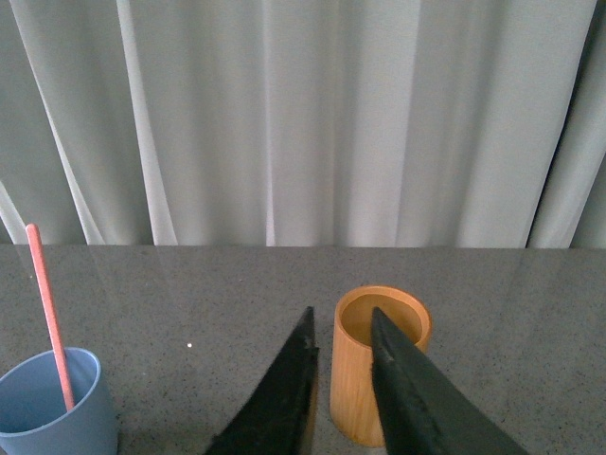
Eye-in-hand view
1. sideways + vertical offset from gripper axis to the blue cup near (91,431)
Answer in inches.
To center the blue cup near (91,431) on the tool axis, the gripper moves 7.0 inches to the left and 8.6 inches down.
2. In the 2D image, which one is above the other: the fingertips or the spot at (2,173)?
In the 2D image, the spot at (2,173) is above the fingertips.
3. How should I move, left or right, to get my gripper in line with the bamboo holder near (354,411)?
Hmm, right.
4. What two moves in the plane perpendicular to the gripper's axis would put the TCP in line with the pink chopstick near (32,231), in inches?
To line the gripper up with the pink chopstick near (32,231) in its own frame, it should move 8.3 inches to the left and 2.7 inches down.
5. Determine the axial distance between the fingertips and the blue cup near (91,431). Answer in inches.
4.0 inches forward.
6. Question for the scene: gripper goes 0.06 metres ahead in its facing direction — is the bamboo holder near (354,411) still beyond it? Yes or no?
Yes.
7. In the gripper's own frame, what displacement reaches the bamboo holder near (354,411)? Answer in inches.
In the tool frame, the offset from the fingertips to the bamboo holder near (354,411) is 1.4 inches to the right, 9.1 inches down and 5.1 inches forward.
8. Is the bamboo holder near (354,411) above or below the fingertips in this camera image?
In the camera image, the bamboo holder near (354,411) is below the fingertips.
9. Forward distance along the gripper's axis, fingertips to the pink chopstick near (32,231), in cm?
16.5 centimetres or so.
